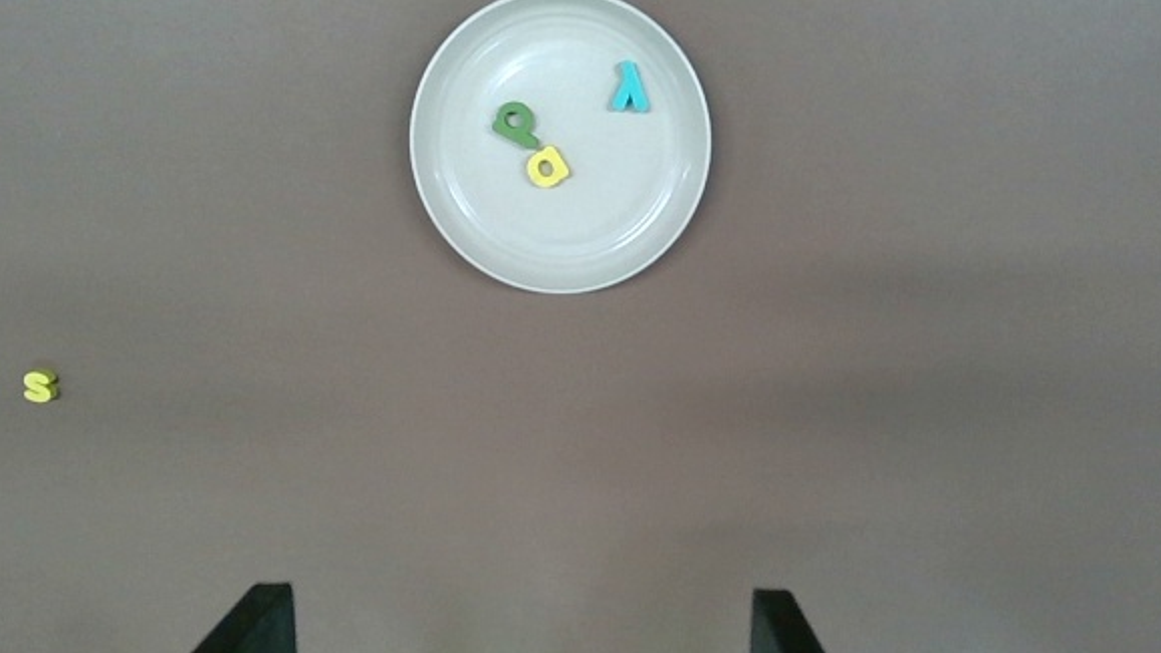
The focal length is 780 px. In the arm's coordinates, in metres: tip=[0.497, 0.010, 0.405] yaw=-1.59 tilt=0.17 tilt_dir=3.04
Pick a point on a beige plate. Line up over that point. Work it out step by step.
Beige plate: pixel (597, 230)
Spot straight below the gripper: (567, 249)
Offset right in the picture ≈ 0.022 m
Offset up in the picture ≈ 0.013 m
Picture right, in the arm's axes = (cos(yaw), sin(yaw)) = (cos(-1.59), sin(-1.59)) = (-0.019, -1.000)
Picture up, in the arm's axes = (-sin(yaw), cos(yaw)) = (1.000, -0.019)
Move = offset right × picture right + offset up × picture up = 0.022 × (-0.019, -1.000) + 0.013 × (1.000, -0.019) = (0.013, -0.022) m
Target = tip + move = (0.497, 0.010) + (0.013, -0.022) = (0.510, -0.012) m
Distance to move = √(0.013² + (-0.022)²) = 0.026 m
Lined up before the move (within 0.02 m)? 0.026 ≥ 0.02, so no
